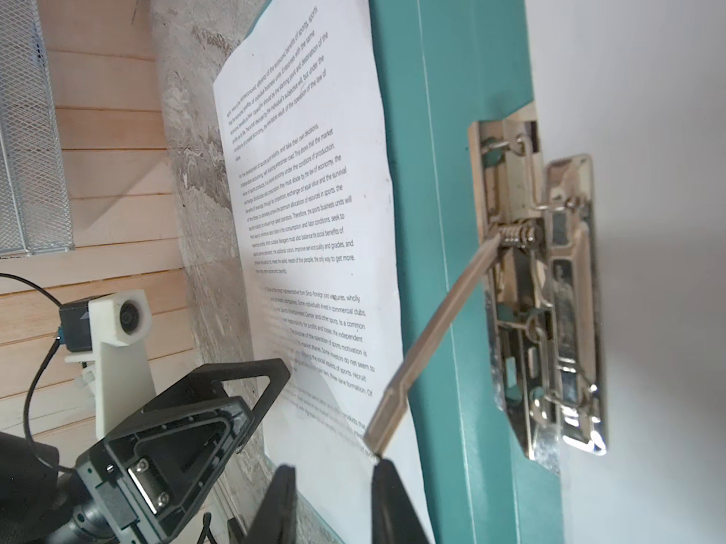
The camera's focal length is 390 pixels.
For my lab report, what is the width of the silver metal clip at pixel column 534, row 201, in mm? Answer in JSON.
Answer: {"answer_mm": 29}
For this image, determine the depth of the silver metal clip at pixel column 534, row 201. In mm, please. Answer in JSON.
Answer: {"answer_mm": 104}
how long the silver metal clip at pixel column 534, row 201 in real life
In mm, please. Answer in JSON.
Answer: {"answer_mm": 86}
